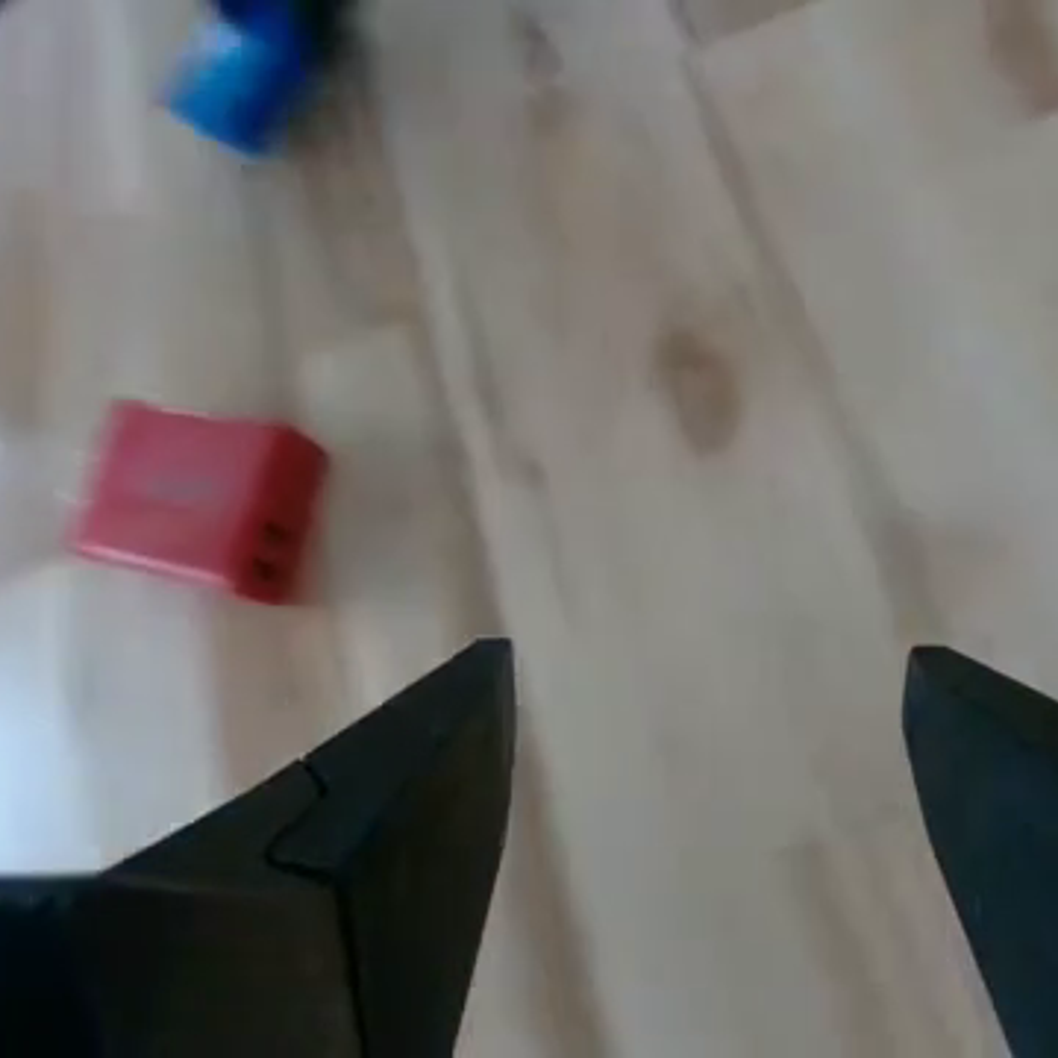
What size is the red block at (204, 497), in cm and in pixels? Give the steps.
Physical size ≈ 5.9 cm
Endpoints: (94, 473), (312, 521)
Size in the image = √((312 - 94)² + (521 - 473)²) = 223 px
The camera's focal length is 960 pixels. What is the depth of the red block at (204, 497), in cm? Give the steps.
Distance = focal length × physical size / size in the image = 960 × 5.9 / 223 = 25.4 cm
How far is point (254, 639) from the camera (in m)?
0.257
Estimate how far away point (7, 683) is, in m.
0.277
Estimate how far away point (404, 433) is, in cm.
26.2
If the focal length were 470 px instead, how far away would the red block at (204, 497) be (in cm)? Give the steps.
Distance = focal length × physical size / size in the image = 470 × 5.9 / 223 = 12.4 cm
